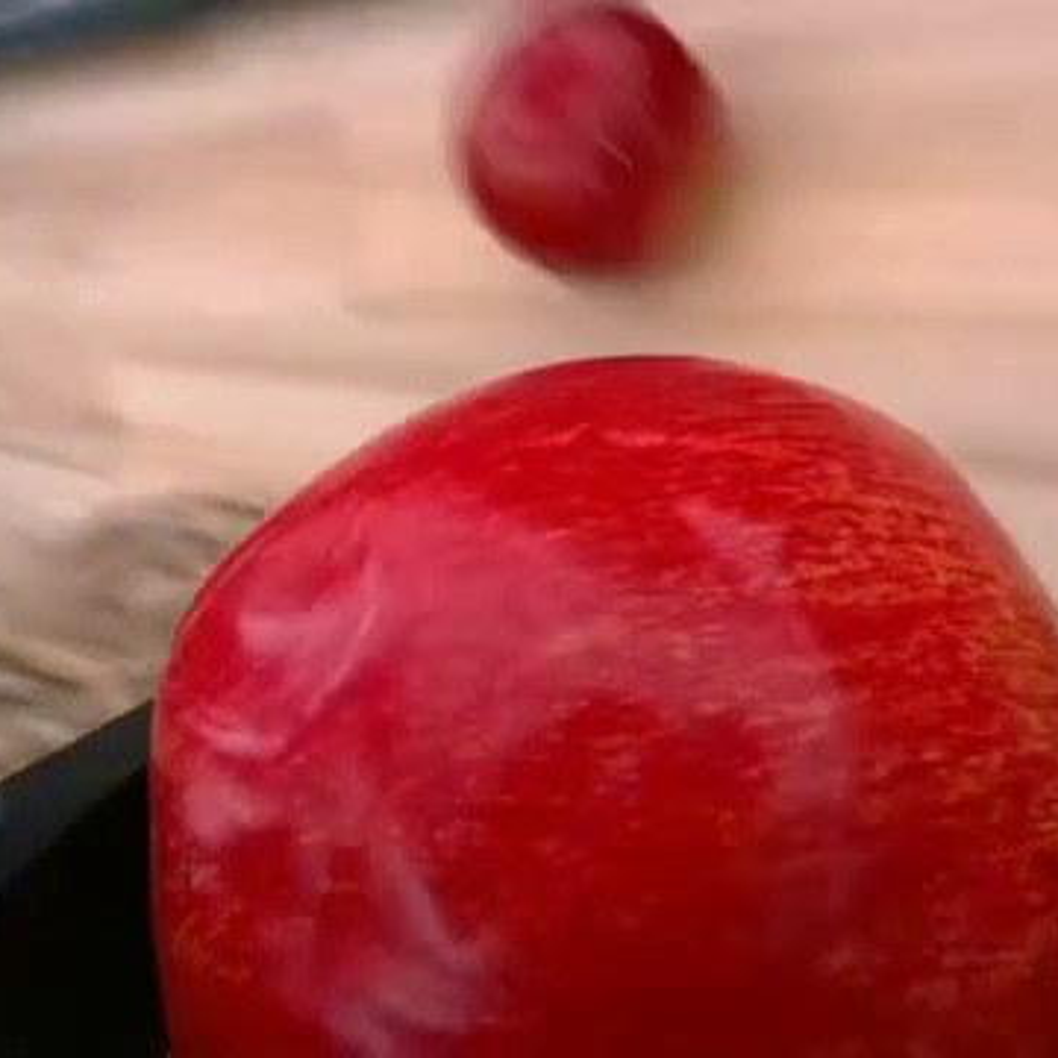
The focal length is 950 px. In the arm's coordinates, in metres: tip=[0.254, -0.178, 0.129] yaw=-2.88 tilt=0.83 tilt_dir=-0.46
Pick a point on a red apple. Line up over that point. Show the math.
Red apple: pixel (650, 706)
Where the gripper would land: (918, 687)
Gap right in the picture ≈ 0.030 m, ignoring height (the point only appears left of the landing spot because of the viewpoint)
Gap up in the picture ≈ 0.000 m
Picture right, in the arm's axes = (cos(yaw), sin(yaw)) = (cos(-2.88), sin(-2.88)) = (-0.966, -0.259)
Picture up, in the arm's axes = (-sin(yaw), cos(yaw)) = (0.259, -0.966)
Move = gap right · picture right + gap up · picture up = 0.030 · (-0.966, -0.259) + 0.000 · (0.259, -0.966) = (-0.029, -0.008) m
New position = tip + move = (0.254, -0.178) + (-0.029, -0.008) = (0.225, -0.186) m
Length of the move = √((-0.029)² + (-0.008)²) = 0.030 m
Lined up before moving (within 0.02 m)? 0.030 ≥ 0.02, so no
